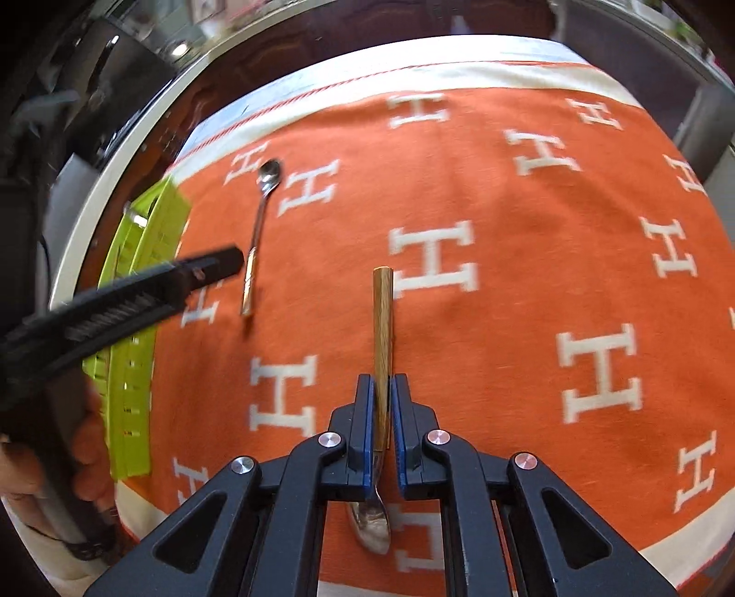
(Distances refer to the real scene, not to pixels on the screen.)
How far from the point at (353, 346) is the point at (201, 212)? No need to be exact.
22 centimeters
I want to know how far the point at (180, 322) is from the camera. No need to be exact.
19 centimeters
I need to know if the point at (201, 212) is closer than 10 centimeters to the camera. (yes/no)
No
